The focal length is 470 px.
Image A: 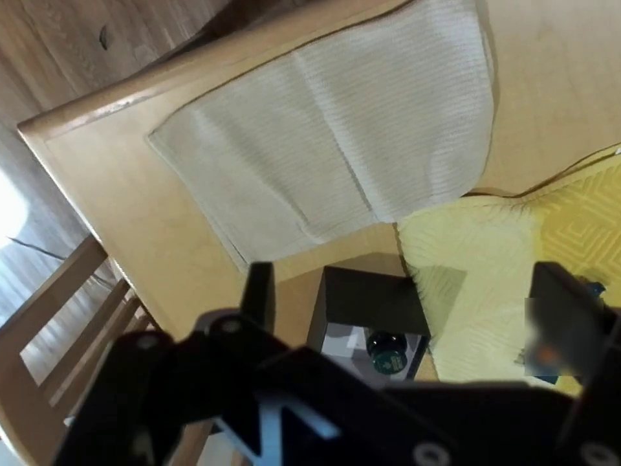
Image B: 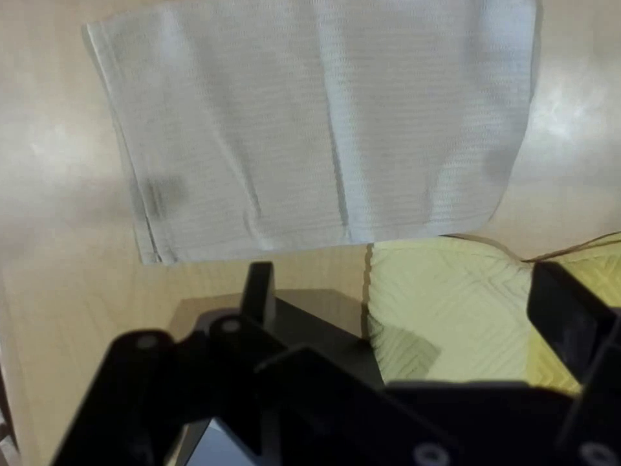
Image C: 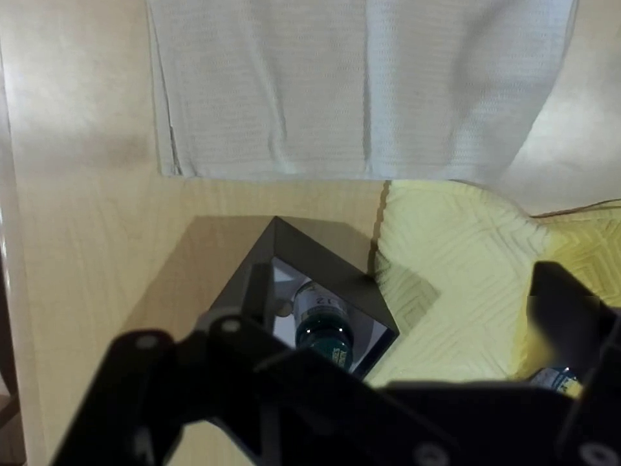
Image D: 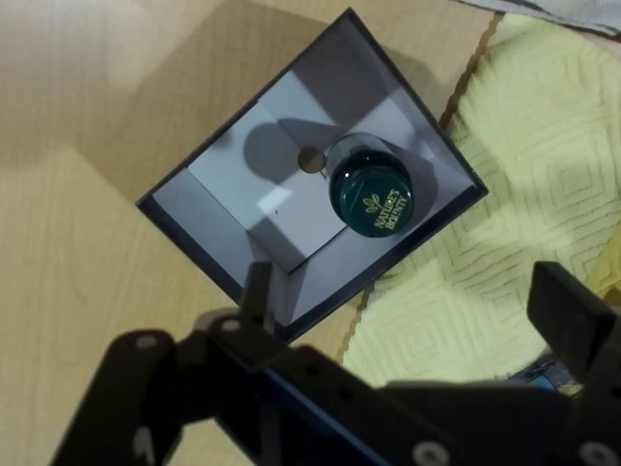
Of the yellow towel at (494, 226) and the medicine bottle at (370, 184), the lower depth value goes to the medicine bottle.
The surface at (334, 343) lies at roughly 0.419m from the camera.
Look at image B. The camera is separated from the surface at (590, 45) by 0.405m.
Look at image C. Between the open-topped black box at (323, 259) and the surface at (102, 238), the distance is 0.209m.
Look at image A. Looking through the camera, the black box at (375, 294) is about 0.581m away.
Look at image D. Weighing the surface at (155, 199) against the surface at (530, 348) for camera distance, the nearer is the surface at (155, 199).
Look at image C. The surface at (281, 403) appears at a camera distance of 0.091m.
